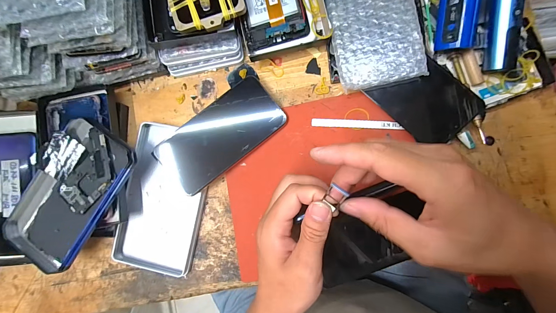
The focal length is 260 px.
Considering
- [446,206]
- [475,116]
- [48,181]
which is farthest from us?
[48,181]

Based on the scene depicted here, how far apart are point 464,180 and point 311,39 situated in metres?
0.223

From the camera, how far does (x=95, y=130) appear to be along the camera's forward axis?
29.7 cm

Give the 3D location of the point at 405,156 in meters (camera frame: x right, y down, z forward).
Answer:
(0.078, 0.000, 0.156)

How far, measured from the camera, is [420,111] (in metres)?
0.285

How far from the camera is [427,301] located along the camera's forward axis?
1.322ft

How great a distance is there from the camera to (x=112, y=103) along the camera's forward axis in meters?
0.314

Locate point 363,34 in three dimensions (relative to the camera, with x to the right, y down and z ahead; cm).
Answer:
(9.5, -13.6, 28.5)

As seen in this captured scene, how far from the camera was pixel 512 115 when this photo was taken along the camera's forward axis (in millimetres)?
294

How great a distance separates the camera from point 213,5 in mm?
274

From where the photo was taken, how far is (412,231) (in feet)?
0.573

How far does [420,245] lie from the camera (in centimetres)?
17.2

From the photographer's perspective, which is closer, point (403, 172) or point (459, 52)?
point (403, 172)

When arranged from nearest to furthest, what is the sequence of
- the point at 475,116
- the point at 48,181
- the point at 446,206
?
the point at 446,206, the point at 475,116, the point at 48,181

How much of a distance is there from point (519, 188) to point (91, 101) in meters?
0.514

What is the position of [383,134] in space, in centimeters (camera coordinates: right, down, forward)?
(12.7, -2.7, 30.6)

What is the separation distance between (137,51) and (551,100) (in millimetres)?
467

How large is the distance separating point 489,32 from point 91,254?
1.782 feet

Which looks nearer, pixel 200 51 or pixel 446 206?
pixel 446 206

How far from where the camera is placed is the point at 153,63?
309mm

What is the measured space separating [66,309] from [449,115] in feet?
1.724

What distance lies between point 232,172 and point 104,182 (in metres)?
0.146

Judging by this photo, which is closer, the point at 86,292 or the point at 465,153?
the point at 465,153
